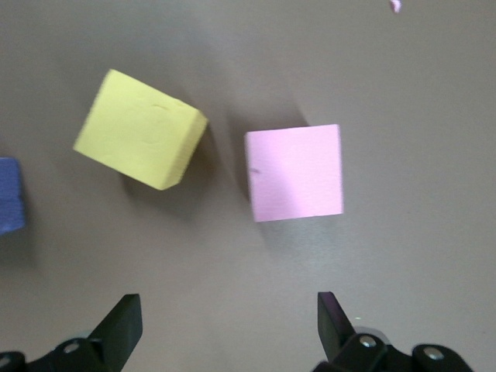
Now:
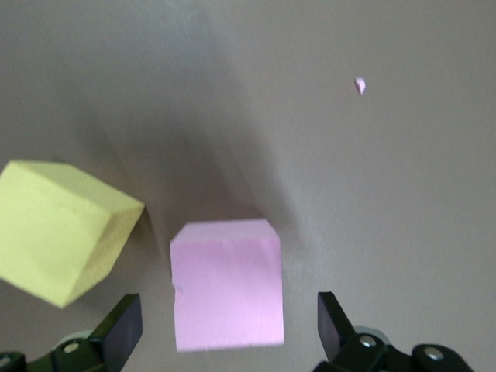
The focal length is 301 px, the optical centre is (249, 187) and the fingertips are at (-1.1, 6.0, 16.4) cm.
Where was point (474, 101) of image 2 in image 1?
out of view
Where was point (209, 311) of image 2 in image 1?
[281, 189]
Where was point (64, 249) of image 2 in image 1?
[159, 141]
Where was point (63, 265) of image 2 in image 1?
[159, 155]
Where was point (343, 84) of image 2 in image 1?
[379, 5]
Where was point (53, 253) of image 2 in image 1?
[150, 145]
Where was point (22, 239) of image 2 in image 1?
[124, 134]
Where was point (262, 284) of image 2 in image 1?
[324, 166]
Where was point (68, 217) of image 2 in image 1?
[162, 114]
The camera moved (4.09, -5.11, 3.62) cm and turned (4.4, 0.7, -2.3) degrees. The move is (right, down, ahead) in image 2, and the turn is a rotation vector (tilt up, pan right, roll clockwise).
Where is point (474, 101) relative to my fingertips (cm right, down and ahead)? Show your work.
Same point in image 1: out of view, so can't triangulate
Estimated depth ~ 22.7 cm
Right of the camera ~ 17.2 cm
Down from the camera ~ -6.5 cm
Offset = (right, down, depth) - fingertips = (17.2, -6.5, 22.7) - (-1.1, 6.0, 16.4) = (18.3, -12.5, 6.3) cm
Between the fingers? no
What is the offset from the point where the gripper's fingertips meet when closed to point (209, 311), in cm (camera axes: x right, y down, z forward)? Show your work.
Same point in image 1: (281, 189)
Lens distortion: small
Corrected for the turn = (281, 189) rotated by (-4.4, -0.7, 2.3) degrees = (277, 213)
Disparity in y = 213 - 311 = -98 px
Pixels from centre = 213 - 187 = 26 px
Depth = (focal length * move down - pixels from centre * move ahead) / disparity = (301 * (-5.11) - 26 * 3.62) / (-98) = (-1538.11 - 94.12) / (-98) = -1632.23 / (-98) = 16.7 cm
Right of the camera = (x - centre x) * depth / focal length = (209 - 249) * 16.7 / 301 = -2.2 cm
Down from the camera = (y - centre y) * depth / focal length = (311 - 187) * 16.7 / 301 = 6.9 cm
Offset = (right, down, depth) - fingertips = (-2.2, 6.9, 16.7) - (-1.1, 6.0, 16.4) = (-1.1, 0.9, 0.3) cm
Between the fingers? yes
